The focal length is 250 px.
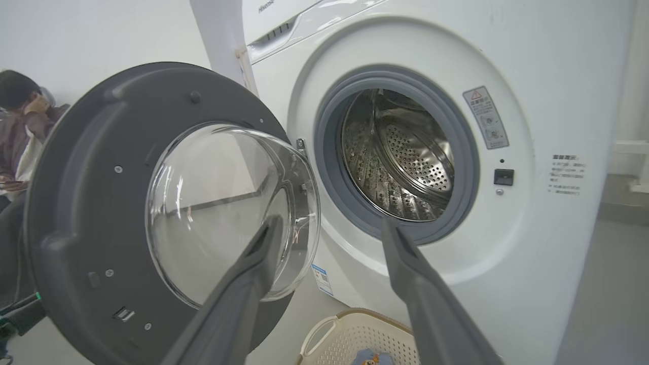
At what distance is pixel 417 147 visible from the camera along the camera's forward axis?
0.636m

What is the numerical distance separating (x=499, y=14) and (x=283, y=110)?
0.397m

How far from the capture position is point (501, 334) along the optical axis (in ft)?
1.276

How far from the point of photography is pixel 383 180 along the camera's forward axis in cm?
59.8

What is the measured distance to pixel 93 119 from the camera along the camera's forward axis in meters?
0.230

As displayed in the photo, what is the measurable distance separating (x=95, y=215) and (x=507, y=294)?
500 mm

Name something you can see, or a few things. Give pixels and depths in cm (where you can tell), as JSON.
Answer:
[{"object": "gasket", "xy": [350, 210], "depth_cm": 54.9}, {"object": "seated person", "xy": [20, 116]}]

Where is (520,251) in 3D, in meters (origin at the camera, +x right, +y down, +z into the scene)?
(0.252, 0.087, 0.317)

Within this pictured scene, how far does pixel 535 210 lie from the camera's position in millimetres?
287

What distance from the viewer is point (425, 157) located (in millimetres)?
642

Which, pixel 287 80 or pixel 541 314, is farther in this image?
pixel 287 80

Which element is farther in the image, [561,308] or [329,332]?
[329,332]

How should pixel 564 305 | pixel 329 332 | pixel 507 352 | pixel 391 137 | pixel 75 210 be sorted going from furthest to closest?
pixel 391 137 → pixel 329 332 → pixel 507 352 → pixel 564 305 → pixel 75 210

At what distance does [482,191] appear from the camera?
1.103 ft

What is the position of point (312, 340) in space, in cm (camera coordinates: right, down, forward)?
(-2.0, 31.2, 50.2)

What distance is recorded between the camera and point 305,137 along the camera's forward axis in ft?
1.764

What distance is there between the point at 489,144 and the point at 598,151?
98 millimetres

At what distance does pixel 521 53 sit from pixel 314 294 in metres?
0.768
